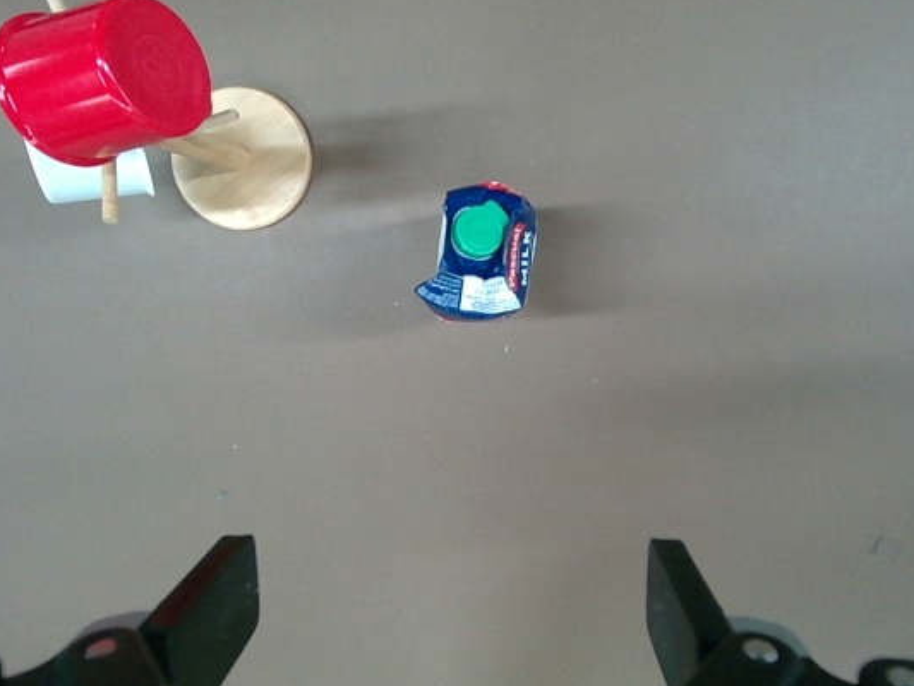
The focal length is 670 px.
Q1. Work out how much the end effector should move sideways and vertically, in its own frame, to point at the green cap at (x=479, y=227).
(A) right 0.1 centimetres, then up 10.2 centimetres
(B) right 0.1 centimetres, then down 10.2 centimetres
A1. (A)

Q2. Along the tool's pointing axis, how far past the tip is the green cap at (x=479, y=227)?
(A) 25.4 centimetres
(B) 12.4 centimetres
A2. (A)

